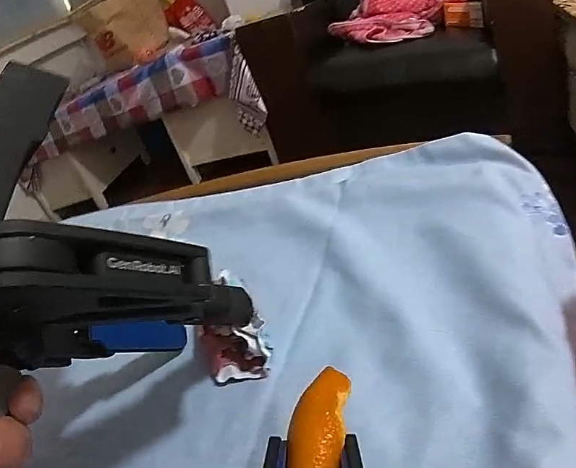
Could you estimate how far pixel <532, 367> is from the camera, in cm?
15.3 centimetres
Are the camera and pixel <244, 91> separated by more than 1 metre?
yep
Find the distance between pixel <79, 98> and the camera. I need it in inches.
62.5 inches
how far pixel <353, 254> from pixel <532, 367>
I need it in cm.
12.6 centimetres
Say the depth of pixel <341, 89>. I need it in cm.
126.3 centimetres
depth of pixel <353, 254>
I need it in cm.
25.8 centimetres
